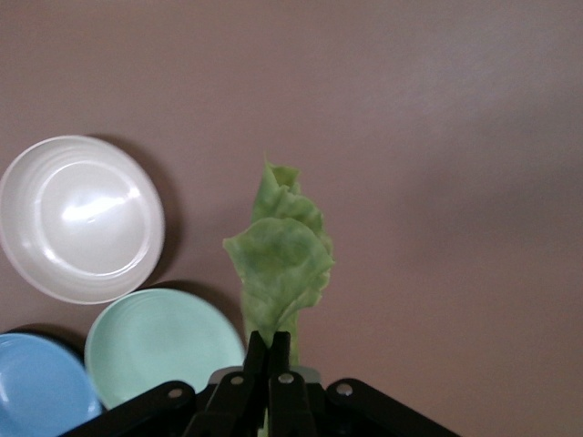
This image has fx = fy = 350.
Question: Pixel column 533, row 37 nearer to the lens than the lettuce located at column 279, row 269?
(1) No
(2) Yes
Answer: 1

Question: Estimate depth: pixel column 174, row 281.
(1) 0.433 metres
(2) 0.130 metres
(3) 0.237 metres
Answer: 1

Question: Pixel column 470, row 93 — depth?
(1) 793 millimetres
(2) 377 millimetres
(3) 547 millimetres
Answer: 2

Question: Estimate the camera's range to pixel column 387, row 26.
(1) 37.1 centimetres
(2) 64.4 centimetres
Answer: 1

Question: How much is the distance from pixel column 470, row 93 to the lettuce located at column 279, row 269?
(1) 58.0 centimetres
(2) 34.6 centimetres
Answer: 2

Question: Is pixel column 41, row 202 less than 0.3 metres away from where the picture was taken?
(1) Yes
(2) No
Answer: 2

